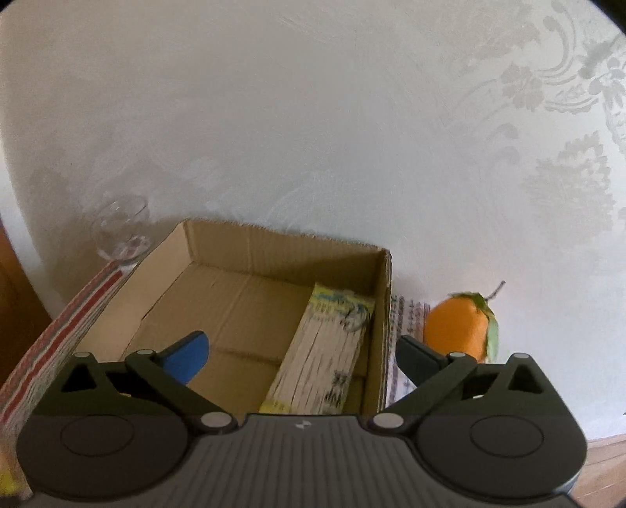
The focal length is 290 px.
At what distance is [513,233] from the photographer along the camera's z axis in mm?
249

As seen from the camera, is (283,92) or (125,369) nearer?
(125,369)

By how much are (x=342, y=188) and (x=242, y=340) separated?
181mm

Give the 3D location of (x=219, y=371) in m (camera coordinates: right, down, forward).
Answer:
(-0.078, 0.095, 0.248)

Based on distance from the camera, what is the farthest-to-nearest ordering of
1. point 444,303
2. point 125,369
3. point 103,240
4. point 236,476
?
point 103,240, point 444,303, point 125,369, point 236,476

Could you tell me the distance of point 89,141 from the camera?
1.049 ft

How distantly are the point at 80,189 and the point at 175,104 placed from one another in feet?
0.922

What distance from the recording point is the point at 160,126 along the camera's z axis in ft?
0.937

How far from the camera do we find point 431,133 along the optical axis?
0.223m

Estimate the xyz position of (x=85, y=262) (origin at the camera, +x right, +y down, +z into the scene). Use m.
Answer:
(-0.488, -0.012, 0.514)

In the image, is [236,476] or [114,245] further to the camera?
[114,245]

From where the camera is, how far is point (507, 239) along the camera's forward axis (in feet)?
0.841

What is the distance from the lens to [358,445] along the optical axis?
0.158ft

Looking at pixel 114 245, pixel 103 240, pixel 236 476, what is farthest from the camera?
pixel 103 240

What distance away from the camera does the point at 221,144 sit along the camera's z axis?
28.4 cm

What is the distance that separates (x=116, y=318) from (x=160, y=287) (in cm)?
7.7

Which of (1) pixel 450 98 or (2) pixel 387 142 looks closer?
(1) pixel 450 98

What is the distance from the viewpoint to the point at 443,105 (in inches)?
8.02

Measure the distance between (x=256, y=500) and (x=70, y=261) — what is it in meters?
0.760

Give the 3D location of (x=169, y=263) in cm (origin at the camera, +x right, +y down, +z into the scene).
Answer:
(-16.5, -0.6, 32.8)

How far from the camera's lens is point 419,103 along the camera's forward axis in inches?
8.26

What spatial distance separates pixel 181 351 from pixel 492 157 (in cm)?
28.5

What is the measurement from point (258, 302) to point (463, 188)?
0.248 metres
